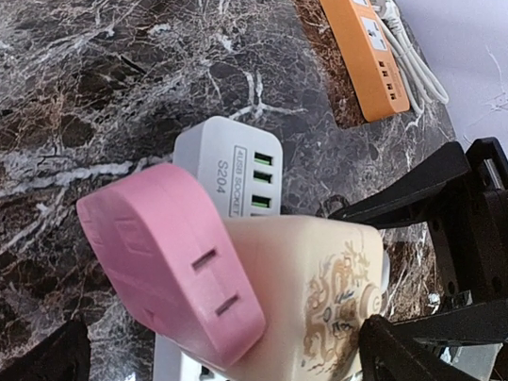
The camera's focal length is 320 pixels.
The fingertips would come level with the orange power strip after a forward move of 0.227 metres.
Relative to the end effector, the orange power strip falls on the right.
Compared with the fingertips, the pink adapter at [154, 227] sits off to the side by 0.016 metres to the left.
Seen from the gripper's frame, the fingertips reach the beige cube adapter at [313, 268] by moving 0.022 metres to the right, 0.030 metres up and 0.001 metres forward.
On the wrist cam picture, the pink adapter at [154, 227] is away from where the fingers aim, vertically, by 0.050 metres up.
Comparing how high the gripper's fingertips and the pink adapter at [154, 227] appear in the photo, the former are lower.
